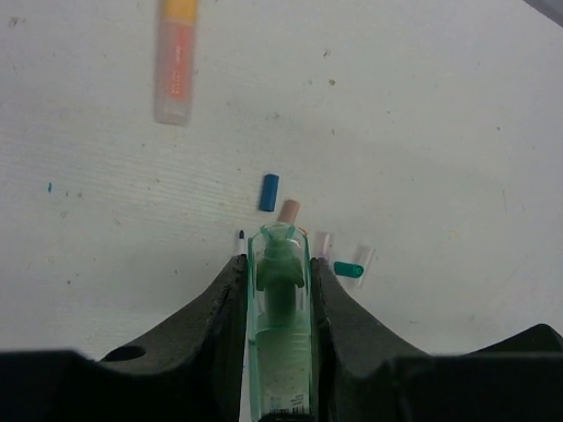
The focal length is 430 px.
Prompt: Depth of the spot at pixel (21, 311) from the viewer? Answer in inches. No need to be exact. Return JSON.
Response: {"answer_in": 11}

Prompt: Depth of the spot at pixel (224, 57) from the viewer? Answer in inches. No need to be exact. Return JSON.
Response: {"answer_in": 14}

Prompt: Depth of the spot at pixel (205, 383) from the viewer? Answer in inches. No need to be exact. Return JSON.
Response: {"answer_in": 3}

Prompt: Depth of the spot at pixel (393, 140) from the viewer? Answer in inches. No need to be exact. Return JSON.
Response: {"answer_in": 17}

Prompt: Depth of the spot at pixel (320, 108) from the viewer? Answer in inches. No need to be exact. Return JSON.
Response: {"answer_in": 15}

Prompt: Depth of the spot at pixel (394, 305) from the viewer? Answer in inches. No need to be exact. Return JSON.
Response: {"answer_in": 17}

